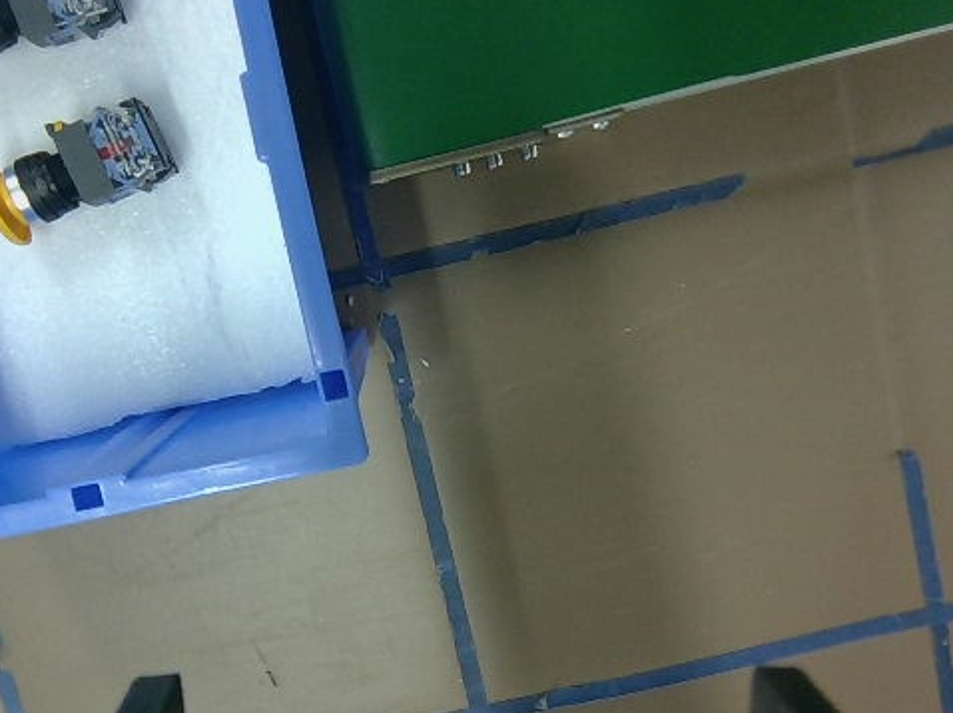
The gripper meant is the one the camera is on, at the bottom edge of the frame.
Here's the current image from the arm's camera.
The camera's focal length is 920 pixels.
Input: my fingertips and the red button located at 14,4, less than 20 in apart?
Output: yes
Input: my fingertips and the yellow button located at 74,166, less than 20 in apart?
Output: yes
